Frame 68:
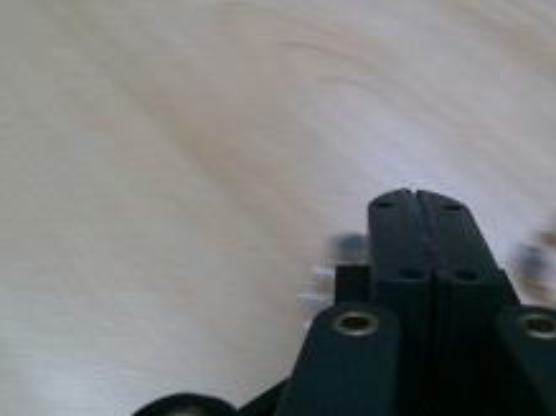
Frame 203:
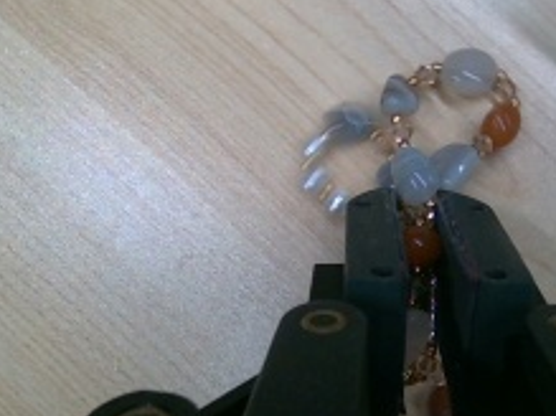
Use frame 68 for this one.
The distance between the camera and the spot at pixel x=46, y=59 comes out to 187 millimeters.
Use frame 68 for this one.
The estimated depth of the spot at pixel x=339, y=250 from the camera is 132 millimeters.
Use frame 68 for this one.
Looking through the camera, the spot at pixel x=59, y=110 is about 173 millimeters away.
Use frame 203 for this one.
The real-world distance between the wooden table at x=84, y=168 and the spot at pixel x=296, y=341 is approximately 77 millimeters.
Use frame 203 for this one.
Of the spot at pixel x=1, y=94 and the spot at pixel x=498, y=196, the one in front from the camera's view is the spot at pixel x=498, y=196.
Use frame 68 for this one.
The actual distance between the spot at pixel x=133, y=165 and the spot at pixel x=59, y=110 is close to 34 millimeters.
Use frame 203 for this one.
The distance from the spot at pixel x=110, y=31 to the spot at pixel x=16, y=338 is 70 millimeters.
